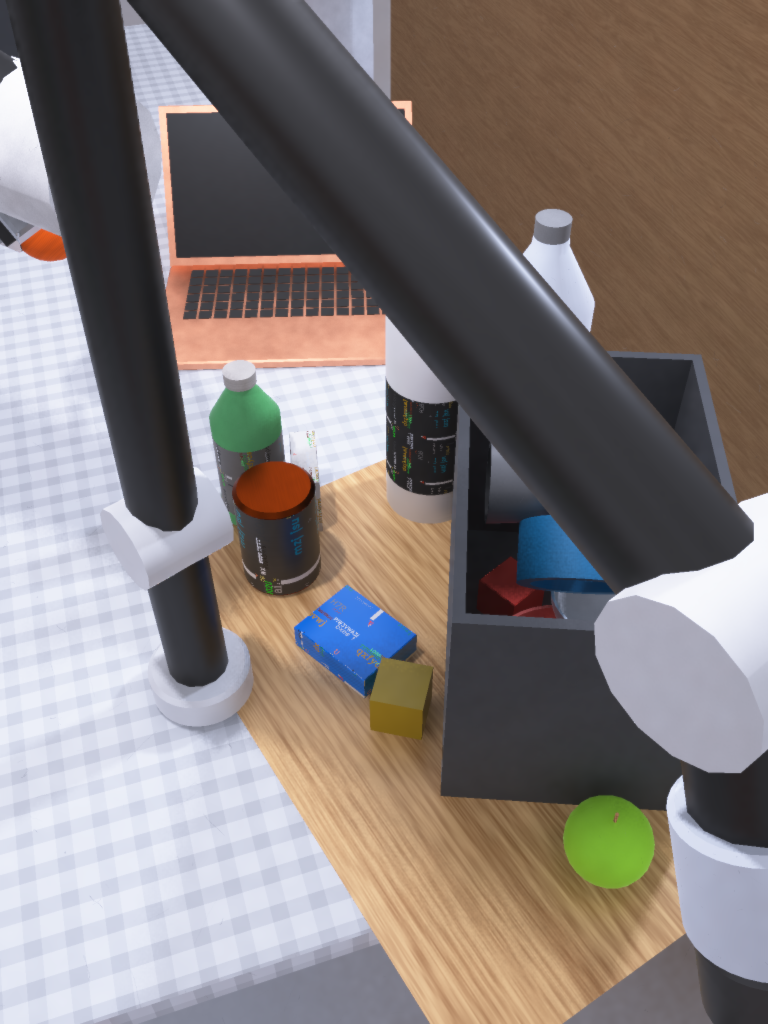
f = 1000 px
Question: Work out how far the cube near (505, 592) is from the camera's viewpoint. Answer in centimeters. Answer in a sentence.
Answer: From the viewpoint of this photo, the cube near (505, 592) is 89 centimeters away.

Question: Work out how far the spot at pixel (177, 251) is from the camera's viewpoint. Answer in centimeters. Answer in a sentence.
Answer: From the viewpoint of this photo, the spot at pixel (177, 251) is 133 centimeters away.

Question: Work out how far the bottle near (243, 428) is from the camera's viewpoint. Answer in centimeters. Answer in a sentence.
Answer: From the viewpoint of this photo, the bottle near (243, 428) is 92 centimeters away.

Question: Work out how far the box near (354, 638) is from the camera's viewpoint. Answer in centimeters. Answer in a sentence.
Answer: From the viewpoint of this photo, the box near (354, 638) is 88 centimeters away.

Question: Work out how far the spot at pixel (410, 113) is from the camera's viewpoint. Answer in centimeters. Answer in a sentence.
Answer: From the viewpoint of this photo, the spot at pixel (410, 113) is 129 centimeters away.

